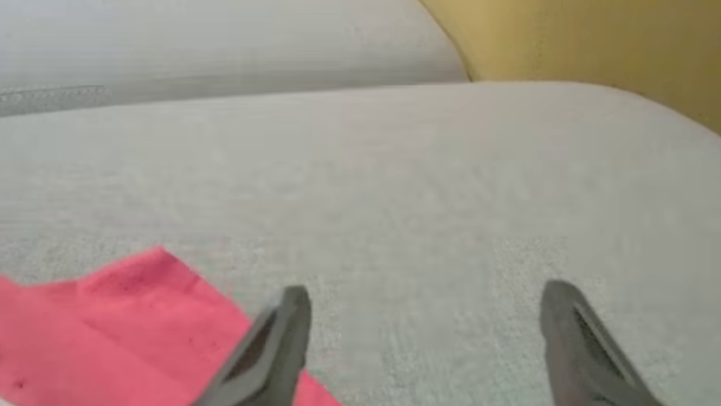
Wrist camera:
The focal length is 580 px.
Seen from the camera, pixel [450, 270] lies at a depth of 23.8 cm.
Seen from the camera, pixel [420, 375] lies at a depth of 19.2 cm.
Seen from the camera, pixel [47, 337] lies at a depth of 16.4 cm.
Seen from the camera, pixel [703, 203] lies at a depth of 28.7 cm.
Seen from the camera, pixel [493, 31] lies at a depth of 60.3 cm.
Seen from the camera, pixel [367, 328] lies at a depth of 20.9 cm.
